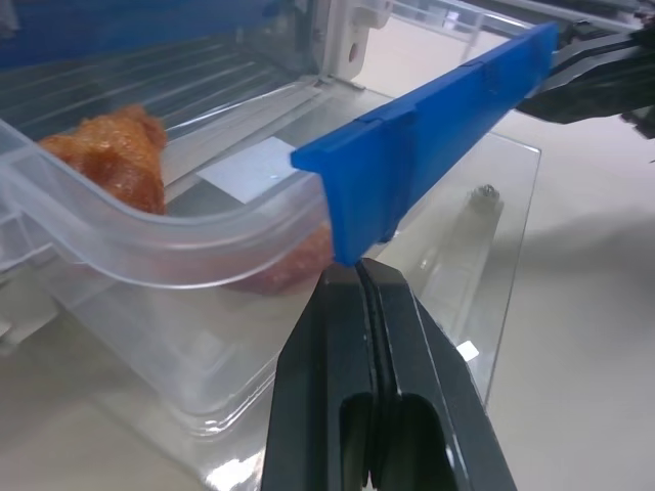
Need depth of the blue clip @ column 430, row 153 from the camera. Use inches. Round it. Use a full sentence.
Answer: The blue clip @ column 430, row 153 sits 4 in from the camera.
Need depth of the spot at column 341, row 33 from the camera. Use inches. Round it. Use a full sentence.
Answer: The spot at column 341, row 33 sits 11 in from the camera.
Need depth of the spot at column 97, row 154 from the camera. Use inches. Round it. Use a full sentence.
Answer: The spot at column 97, row 154 sits 6 in from the camera.
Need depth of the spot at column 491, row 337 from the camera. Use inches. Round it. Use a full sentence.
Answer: The spot at column 491, row 337 sits 7 in from the camera.
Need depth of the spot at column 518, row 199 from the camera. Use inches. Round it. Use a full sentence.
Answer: The spot at column 518, row 199 sits 10 in from the camera.
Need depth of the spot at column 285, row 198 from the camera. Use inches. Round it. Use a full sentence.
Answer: The spot at column 285, row 198 sits 3 in from the camera.
